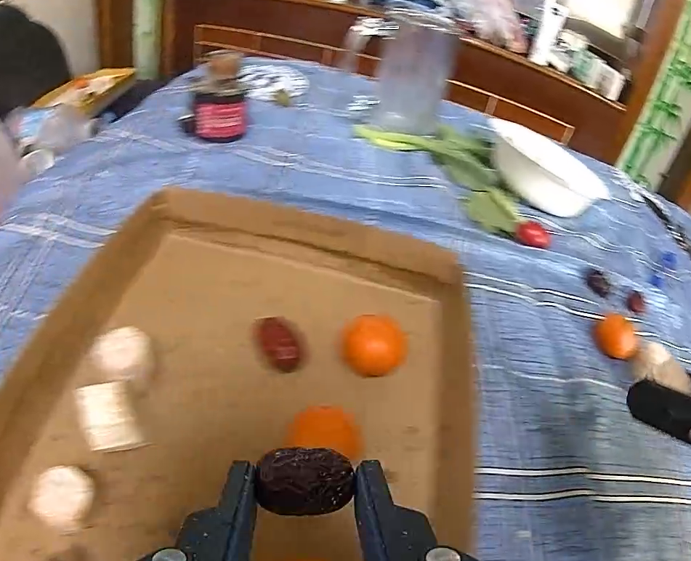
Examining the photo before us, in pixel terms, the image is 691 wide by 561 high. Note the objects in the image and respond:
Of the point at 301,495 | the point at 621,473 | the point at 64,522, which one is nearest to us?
the point at 301,495

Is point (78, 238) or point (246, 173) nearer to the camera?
point (78, 238)

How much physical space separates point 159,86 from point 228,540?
125.8 cm

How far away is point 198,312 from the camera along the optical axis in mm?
246

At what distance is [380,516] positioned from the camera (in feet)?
0.281

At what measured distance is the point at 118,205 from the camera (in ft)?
0.989

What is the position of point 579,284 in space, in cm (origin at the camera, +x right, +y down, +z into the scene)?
(21.0, -0.4, 36.3)

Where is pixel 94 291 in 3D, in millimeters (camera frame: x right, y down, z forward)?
(-136, 2, 217)

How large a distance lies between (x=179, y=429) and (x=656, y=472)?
301 mm

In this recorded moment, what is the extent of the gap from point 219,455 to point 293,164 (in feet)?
0.922

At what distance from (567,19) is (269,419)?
3.935 ft

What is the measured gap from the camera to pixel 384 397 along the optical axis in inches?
9.02

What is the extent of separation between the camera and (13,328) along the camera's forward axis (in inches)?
8.13

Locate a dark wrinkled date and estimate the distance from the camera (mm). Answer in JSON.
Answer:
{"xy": [304, 482], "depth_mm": 106}

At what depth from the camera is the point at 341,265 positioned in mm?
293

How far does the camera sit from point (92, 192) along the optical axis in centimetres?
30.5

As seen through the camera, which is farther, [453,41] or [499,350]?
[453,41]

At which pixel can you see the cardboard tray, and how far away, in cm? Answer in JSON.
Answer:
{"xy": [308, 245], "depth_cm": 28.9}

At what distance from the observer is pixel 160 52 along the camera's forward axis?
1.122 metres
